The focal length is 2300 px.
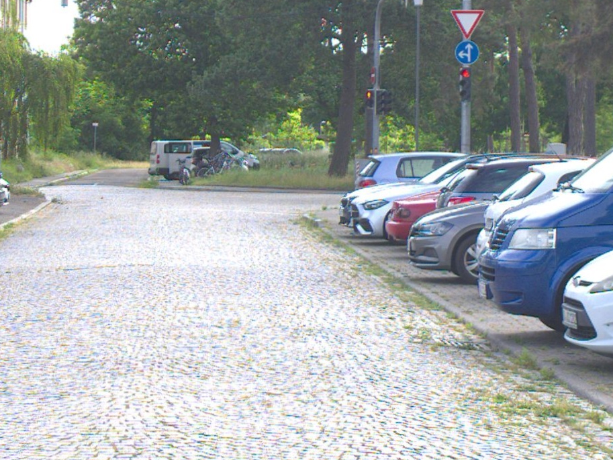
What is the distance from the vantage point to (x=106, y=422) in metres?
13.0

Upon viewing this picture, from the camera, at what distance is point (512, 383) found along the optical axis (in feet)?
55.4

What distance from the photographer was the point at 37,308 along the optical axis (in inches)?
863

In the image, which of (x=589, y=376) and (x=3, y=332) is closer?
(x=589, y=376)

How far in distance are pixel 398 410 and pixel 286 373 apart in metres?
2.08

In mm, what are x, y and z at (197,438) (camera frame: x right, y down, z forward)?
(-590, 1113, 12382)

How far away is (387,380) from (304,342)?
306 centimetres

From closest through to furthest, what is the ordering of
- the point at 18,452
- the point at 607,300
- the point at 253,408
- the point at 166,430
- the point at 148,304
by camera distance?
1. the point at 18,452
2. the point at 166,430
3. the point at 253,408
4. the point at 607,300
5. the point at 148,304

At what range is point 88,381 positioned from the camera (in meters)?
15.3

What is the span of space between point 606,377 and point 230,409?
14.4 ft

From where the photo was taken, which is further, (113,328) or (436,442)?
(113,328)

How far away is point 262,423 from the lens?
43.4 feet

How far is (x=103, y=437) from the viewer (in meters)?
12.3

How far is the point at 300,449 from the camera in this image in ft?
39.0

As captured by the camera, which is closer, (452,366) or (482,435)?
(482,435)

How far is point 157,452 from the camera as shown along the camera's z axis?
37.9 feet

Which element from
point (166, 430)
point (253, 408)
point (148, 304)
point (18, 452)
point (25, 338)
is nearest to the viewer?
point (18, 452)

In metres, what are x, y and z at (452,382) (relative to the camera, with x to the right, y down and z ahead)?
(1.04, 1.07, 16.46)

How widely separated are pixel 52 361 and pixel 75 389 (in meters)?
1.80

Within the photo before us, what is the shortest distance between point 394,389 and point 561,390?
4.57 ft

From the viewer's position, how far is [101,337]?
61.8ft

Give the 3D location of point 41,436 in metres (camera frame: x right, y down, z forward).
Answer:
(-1.42, 1.10, 12.30)

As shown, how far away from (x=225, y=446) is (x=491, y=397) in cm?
416
